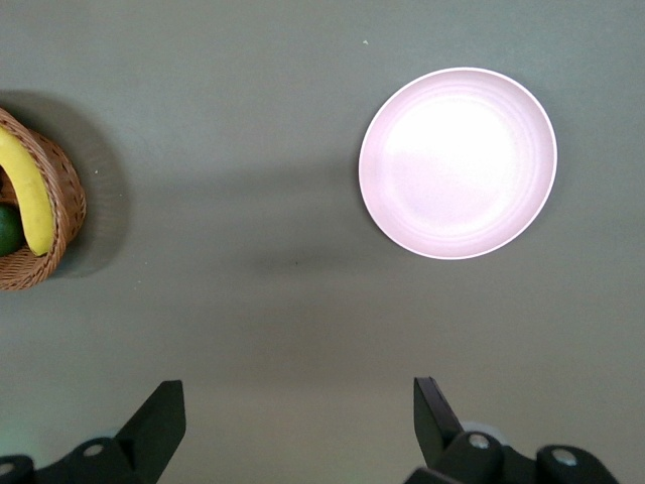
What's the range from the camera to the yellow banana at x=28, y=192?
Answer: roughly 471 mm
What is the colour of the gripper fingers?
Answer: They are black.
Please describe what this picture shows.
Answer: The picture shows a plain grey surface with a plate on it, a wicker basket holding fruit at the left edge, and two dark gripper fingers at the bottom.
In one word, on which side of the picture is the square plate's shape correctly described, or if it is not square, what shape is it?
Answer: Round
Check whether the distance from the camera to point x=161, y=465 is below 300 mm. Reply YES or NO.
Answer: YES
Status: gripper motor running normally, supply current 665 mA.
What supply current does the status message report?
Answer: The reported supply current is 665 mA.
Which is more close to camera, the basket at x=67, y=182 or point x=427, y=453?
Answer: point x=427, y=453
